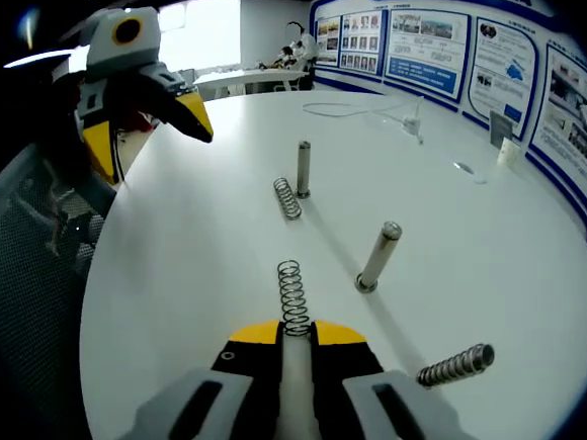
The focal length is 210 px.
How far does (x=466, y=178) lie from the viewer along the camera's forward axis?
0.924ft

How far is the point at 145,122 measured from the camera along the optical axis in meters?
0.168

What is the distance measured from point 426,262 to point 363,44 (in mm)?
3517

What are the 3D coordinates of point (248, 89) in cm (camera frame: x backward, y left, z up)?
(-292.7, 73.8, 210.6)

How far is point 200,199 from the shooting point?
21.7 centimetres

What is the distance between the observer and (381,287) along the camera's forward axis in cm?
14.3

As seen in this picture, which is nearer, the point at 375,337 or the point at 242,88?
the point at 375,337

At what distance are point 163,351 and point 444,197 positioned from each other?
33.7cm

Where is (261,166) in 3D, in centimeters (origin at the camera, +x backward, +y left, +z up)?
(-26.9, 4.2, 7.0)

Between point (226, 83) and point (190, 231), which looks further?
point (226, 83)

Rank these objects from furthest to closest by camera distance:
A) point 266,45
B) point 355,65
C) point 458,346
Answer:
1. point 266,45
2. point 355,65
3. point 458,346

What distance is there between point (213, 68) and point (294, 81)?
2.505 m

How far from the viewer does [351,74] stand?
9.245 ft

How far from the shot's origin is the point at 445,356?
9.7 cm

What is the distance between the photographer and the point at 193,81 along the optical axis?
253.0cm

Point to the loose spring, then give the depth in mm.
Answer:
[291, 292], 142 mm

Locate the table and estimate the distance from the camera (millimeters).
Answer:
(204, 274), 149 millimeters

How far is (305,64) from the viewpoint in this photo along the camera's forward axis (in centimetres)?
203.5

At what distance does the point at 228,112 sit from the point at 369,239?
1.626ft
